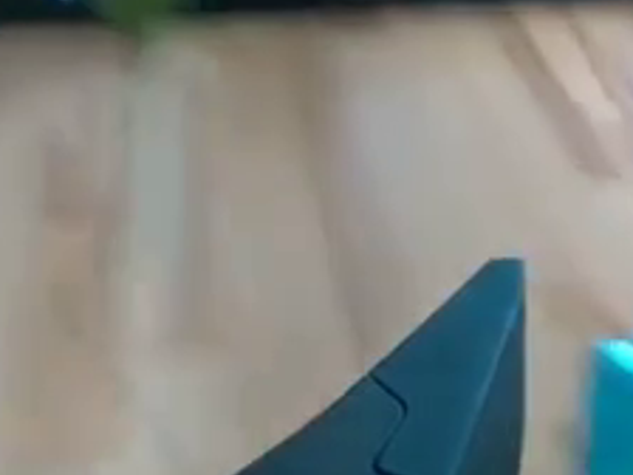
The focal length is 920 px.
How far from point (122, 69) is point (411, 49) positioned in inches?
6.91

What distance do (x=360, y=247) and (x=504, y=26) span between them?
0.800 ft

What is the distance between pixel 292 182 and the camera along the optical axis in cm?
50.1

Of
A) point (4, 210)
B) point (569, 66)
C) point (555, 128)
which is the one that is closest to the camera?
point (4, 210)

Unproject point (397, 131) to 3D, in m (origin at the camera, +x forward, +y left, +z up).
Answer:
(0.535, -0.048, 0.061)

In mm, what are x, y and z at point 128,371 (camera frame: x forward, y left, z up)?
(413, 73, -54)

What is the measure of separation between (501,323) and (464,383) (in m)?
0.013

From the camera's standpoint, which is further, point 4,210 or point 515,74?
point 515,74

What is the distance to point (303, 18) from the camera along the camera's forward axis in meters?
0.629

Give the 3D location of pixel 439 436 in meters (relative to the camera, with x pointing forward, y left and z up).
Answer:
(0.066, -0.009, -0.014)

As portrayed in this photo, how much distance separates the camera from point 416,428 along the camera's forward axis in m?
0.068

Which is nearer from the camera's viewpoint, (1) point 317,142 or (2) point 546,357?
(2) point 546,357

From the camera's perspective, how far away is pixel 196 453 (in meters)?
0.381

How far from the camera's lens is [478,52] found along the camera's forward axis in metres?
0.600

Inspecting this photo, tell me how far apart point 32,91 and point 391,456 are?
21.06 inches

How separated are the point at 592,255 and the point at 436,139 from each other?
121mm

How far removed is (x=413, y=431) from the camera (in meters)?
0.067

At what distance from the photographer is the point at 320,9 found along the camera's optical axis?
0.638m

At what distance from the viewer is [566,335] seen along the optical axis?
0.417 metres

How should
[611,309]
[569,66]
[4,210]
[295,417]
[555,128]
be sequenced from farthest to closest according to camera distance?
[569,66] → [555,128] → [4,210] → [611,309] → [295,417]

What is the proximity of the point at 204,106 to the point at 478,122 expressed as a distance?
0.158 metres

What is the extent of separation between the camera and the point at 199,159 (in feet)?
1.695

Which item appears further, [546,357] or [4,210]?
[4,210]
